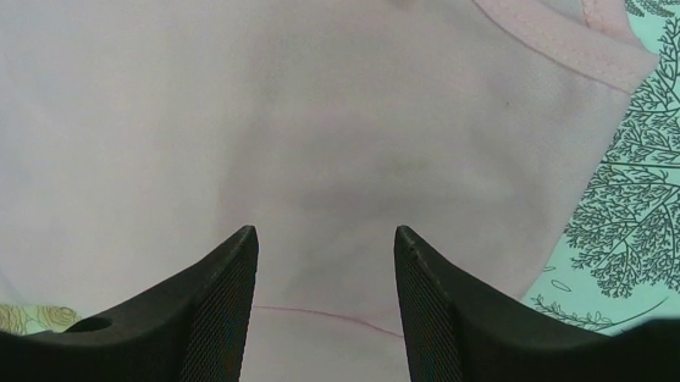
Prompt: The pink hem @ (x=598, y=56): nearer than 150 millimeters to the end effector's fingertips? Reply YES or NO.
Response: YES

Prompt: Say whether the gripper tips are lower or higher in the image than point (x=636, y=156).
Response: lower

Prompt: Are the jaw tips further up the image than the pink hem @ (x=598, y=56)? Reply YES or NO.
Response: NO

